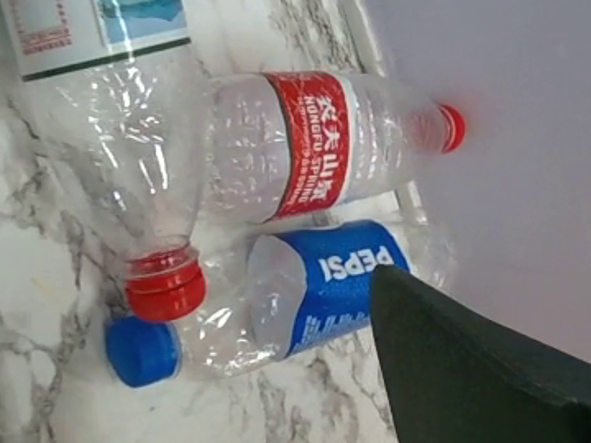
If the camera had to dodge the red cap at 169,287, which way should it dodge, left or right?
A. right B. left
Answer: A.
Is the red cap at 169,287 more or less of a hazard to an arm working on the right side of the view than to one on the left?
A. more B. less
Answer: B.
